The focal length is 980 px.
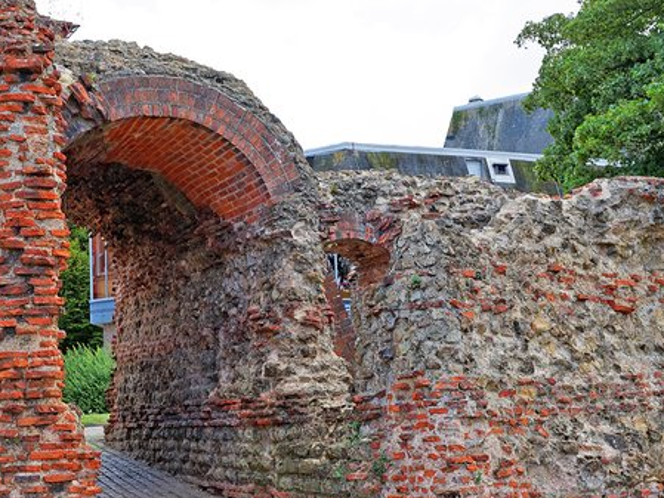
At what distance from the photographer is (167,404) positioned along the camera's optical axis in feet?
43.5

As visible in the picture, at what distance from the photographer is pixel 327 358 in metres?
11.3

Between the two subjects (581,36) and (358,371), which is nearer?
(358,371)

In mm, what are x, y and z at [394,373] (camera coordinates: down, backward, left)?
(1049, -8245, -525)

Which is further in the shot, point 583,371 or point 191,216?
point 191,216

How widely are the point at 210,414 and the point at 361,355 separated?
12.1 ft

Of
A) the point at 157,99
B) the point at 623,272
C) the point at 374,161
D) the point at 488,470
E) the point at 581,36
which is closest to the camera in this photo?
the point at 488,470

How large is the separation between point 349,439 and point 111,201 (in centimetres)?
591

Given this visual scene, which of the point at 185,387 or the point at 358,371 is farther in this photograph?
the point at 185,387

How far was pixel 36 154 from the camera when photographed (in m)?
8.57

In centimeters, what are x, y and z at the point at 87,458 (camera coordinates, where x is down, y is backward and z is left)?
(172, -800, 200)

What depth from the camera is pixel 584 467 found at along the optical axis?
833 cm

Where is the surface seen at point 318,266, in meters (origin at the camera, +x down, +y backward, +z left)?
(0.21, -11.59, 0.16)

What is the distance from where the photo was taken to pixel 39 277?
8291 mm

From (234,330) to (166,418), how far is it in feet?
7.27

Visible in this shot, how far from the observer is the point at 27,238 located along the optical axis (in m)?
8.33

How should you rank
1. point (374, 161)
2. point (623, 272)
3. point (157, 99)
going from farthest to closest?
point (374, 161)
point (157, 99)
point (623, 272)

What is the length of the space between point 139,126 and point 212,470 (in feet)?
13.8

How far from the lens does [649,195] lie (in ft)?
31.6

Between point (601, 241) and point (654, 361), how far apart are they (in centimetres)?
124

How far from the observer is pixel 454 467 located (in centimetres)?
766

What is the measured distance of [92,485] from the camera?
8023 millimetres

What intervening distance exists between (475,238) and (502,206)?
0.70m
